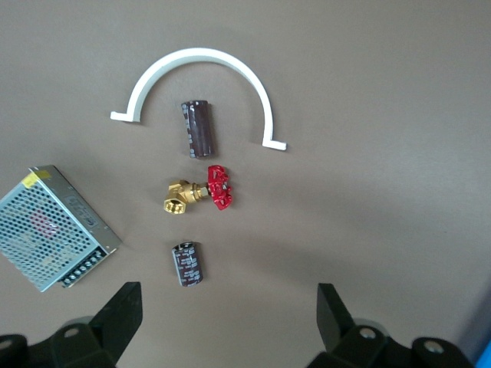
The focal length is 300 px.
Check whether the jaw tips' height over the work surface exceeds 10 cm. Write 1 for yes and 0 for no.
1.

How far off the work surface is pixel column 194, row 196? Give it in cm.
~3.0 cm.

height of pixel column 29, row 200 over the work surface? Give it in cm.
~3.7 cm.

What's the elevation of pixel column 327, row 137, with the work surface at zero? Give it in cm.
~0.0 cm.

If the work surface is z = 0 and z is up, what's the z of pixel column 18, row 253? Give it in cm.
~3.5 cm.

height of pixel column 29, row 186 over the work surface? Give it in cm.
~3.8 cm.

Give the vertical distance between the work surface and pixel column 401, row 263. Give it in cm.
~0.0 cm.

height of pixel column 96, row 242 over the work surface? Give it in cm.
~3.7 cm.

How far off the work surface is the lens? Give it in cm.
~35.8 cm.

